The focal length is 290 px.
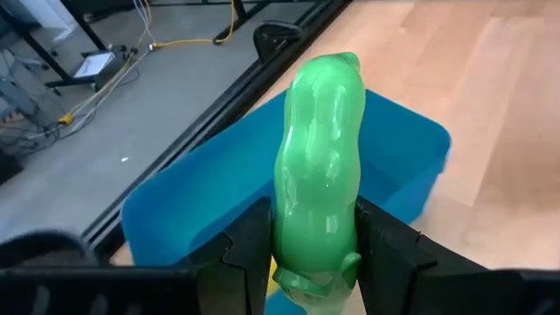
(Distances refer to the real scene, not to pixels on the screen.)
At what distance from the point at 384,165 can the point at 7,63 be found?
374.5 centimetres

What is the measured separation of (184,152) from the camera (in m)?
0.302

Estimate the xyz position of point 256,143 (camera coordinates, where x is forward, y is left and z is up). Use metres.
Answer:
(0.242, 0.019, 0.011)

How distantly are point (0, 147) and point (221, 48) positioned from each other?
1913 millimetres

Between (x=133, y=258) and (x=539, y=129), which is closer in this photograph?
(x=133, y=258)

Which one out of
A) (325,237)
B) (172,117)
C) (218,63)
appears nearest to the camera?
(325,237)

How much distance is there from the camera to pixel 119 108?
2.361m

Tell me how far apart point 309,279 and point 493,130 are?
0.228 metres

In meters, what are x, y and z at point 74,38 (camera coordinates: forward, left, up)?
(3.624, 2.515, 1.454)

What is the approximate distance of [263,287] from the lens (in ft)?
0.269

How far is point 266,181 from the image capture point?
0.267 meters

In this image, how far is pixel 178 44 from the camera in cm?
289.7

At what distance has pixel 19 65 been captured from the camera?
2.847 m

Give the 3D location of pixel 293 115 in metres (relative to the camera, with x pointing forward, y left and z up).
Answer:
(0.084, -0.004, 0.012)

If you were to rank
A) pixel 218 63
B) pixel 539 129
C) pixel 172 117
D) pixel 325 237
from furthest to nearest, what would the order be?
pixel 218 63, pixel 172 117, pixel 539 129, pixel 325 237

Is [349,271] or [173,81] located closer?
[349,271]

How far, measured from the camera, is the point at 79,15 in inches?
120.50

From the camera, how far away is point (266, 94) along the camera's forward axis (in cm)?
35.2

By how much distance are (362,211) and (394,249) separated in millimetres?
22

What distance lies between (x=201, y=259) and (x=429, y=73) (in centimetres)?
31.1

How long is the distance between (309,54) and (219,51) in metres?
2.332

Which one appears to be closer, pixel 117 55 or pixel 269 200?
pixel 269 200

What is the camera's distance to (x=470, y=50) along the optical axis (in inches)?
11.95
